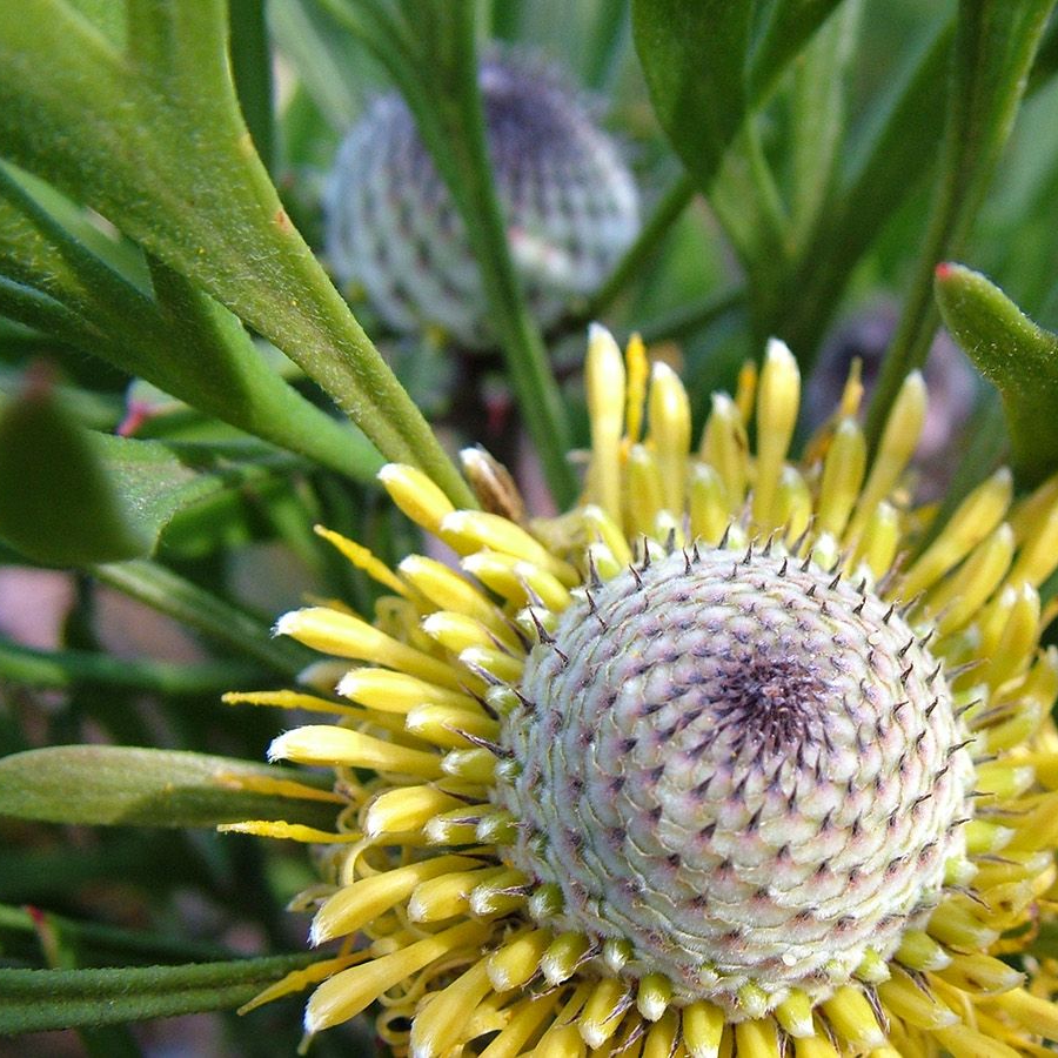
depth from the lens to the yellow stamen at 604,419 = 3.7 inches
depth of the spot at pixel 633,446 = 3.7 inches
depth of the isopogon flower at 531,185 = 4.8 inches
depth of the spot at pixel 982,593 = 3.7 inches
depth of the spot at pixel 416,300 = 4.6 inches
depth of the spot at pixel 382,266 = 4.7 inches
